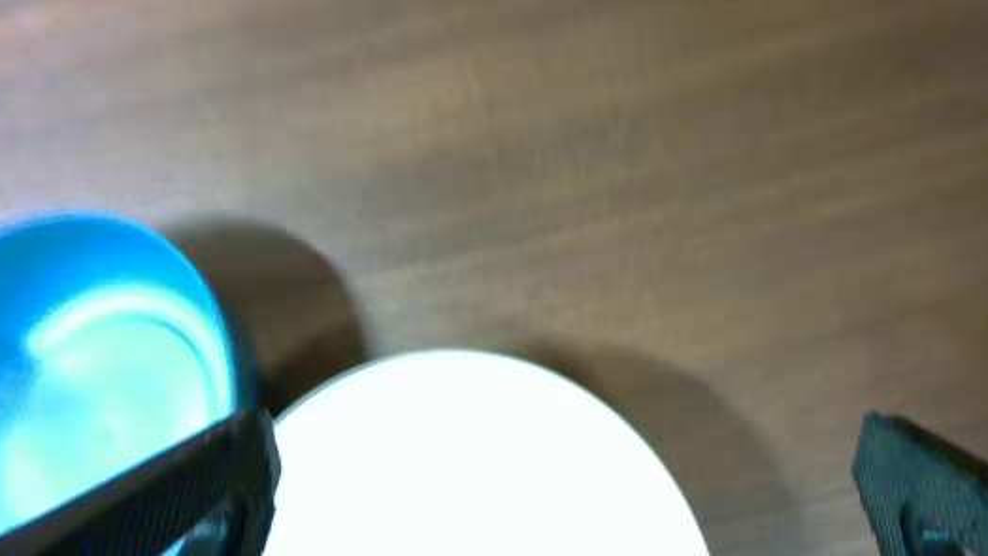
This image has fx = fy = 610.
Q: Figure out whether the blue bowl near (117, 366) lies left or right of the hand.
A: left
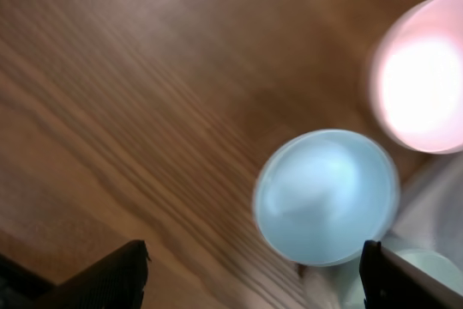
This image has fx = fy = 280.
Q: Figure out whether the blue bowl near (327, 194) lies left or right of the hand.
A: right
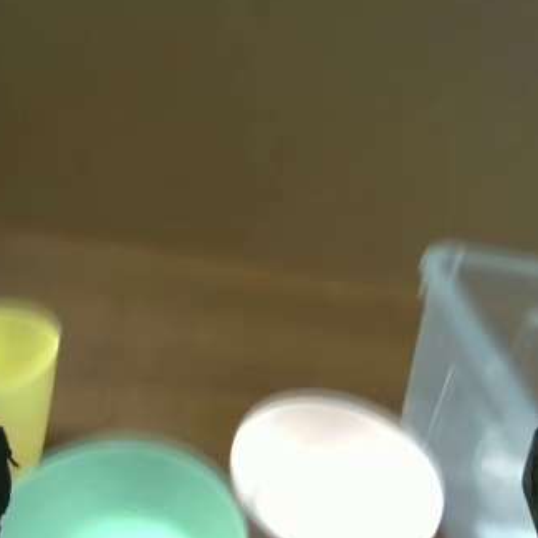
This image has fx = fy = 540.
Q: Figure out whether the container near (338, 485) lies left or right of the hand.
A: right
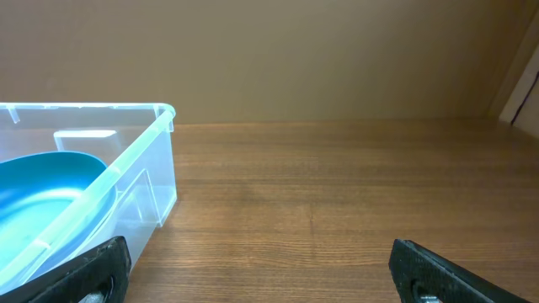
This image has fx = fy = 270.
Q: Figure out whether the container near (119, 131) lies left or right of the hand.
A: left
